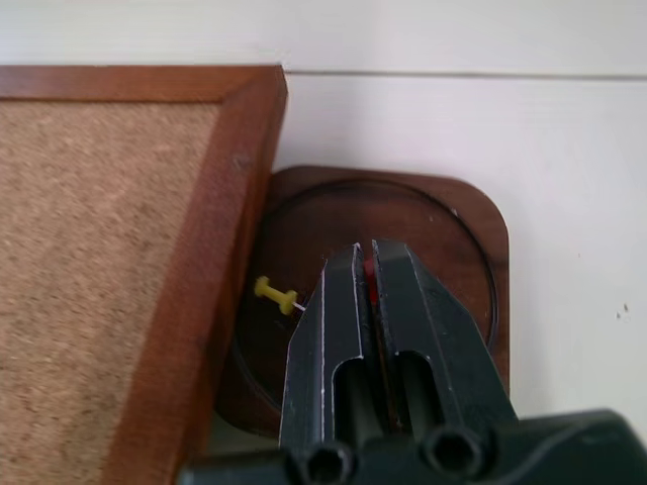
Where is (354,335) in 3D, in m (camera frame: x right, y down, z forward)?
(0.006, 0.016, 0.068)

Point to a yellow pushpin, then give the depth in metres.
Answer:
[274, 295], 0.128 metres

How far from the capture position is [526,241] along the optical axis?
140mm

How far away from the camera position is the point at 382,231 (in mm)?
143

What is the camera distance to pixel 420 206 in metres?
0.146

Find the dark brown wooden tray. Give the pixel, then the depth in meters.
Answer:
(465, 243), 0.140 meters

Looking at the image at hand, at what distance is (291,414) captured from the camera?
0.061 m

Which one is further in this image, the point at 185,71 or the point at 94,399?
the point at 185,71

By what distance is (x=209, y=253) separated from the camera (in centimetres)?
12.1

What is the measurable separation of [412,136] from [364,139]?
2.0cm

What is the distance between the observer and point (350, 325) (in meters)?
0.070

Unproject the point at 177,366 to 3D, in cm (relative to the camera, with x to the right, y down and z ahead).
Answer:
(-3.8, 3.4, 10.8)

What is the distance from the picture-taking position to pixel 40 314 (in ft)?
0.381

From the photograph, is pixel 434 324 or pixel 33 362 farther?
pixel 33 362

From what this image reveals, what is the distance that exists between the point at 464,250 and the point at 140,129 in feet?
0.409

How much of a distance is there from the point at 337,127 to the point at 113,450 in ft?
0.430

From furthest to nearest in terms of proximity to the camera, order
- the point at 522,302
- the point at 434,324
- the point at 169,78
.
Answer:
the point at 169,78, the point at 522,302, the point at 434,324

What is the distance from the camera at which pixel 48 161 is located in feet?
0.462

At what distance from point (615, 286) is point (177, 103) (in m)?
0.169
